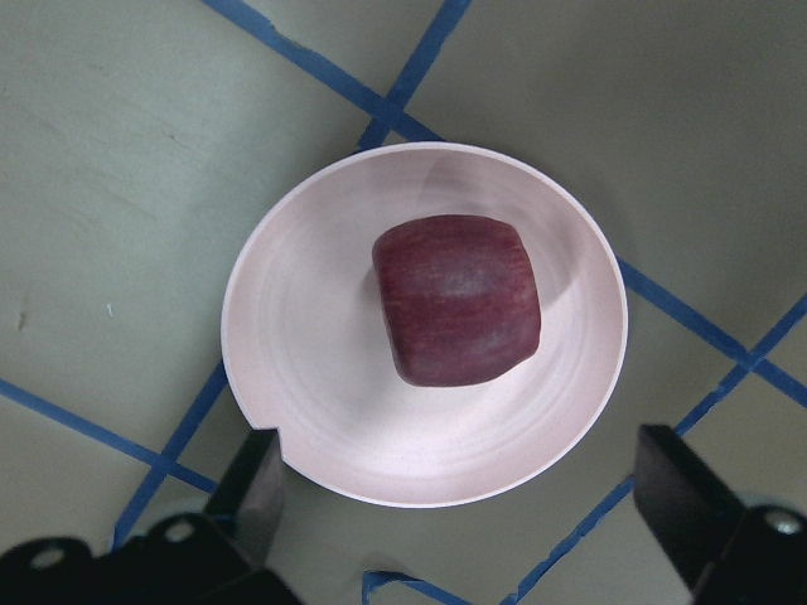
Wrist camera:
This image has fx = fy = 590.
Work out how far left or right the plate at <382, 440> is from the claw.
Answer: Left by 1.3 inches
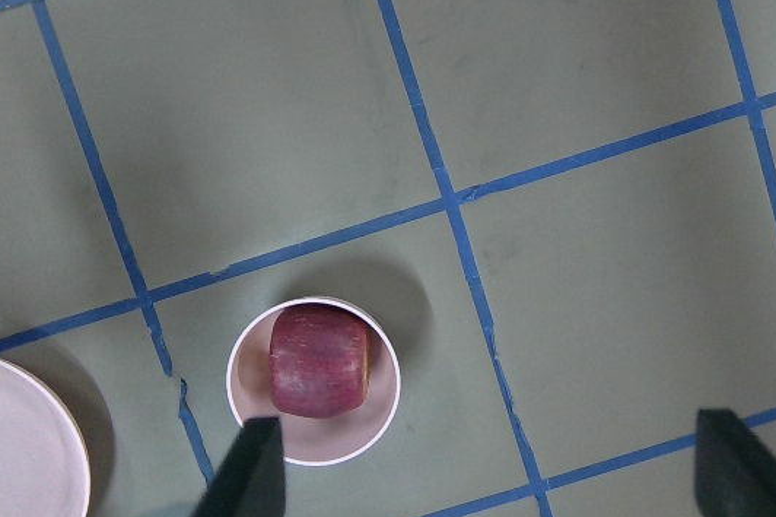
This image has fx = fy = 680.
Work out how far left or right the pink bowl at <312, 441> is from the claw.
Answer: Left by 4.0 inches
